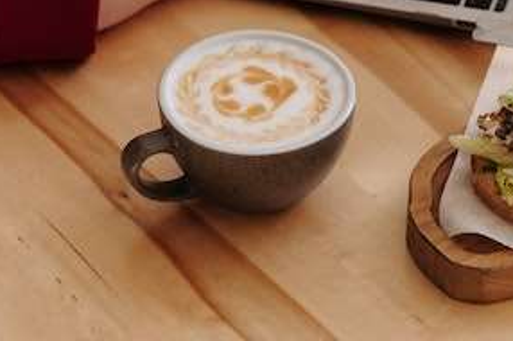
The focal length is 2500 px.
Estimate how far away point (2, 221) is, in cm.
145.3
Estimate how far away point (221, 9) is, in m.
1.607
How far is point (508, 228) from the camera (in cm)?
139.9
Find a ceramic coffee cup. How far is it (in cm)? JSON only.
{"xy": [248, 121], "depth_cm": 143.1}
